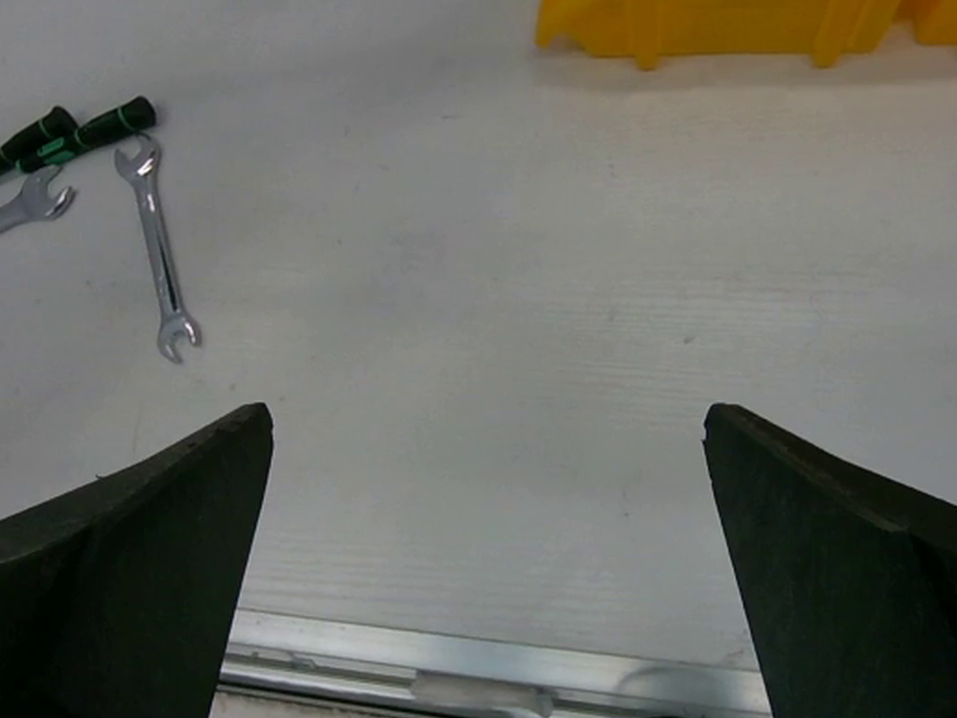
Operator: A speaker who always confuses left and right asks for 'the left one' of the metal rail @ (485, 667) and the green-handled screwdriver @ (58, 141) in this picture. Which do they actually want, the metal rail @ (485, 667) or the green-handled screwdriver @ (58, 141)?
Robot: The metal rail.
Operator: Hauling the green-handled screwdriver @ (58, 141) over to the metal rail @ (485, 667), which side of the green-handled screwdriver @ (58, 141) is the leading side, right or left?
Robot: Right.
